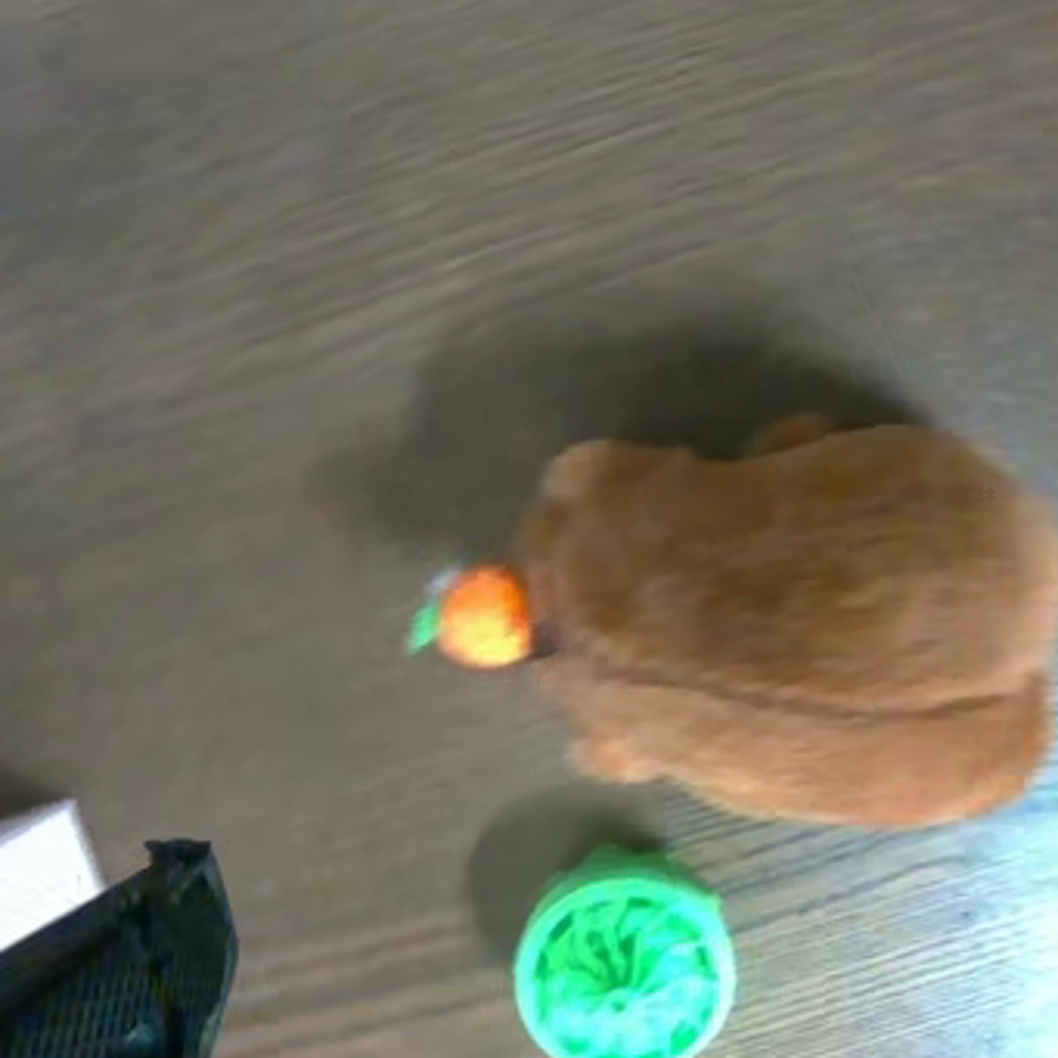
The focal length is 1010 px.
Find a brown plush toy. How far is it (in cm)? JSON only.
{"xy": [805, 597], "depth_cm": 17.1}
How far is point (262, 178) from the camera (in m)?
0.250
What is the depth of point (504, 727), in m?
0.258
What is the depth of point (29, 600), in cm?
25.5
